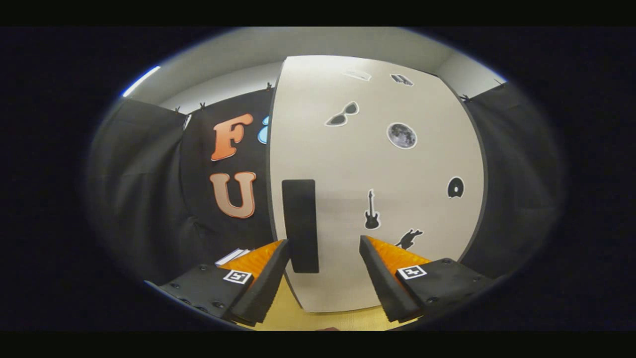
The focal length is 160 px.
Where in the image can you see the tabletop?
(318, 318)

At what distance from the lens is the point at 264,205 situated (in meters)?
0.665

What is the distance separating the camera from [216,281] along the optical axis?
6.1 cm

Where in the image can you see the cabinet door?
[377,199]
